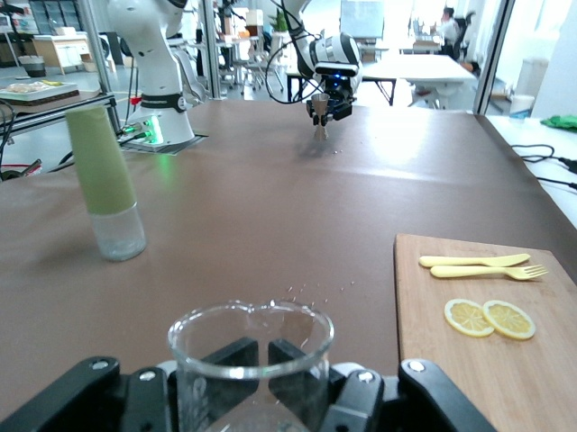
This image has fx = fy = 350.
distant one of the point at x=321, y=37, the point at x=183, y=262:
point at x=321, y=37
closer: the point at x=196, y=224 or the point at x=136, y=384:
point at x=136, y=384
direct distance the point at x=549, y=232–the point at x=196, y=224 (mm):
648
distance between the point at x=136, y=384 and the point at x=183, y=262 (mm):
464
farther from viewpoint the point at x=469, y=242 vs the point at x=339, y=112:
point at x=339, y=112
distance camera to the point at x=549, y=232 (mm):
628
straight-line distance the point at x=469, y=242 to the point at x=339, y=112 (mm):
572
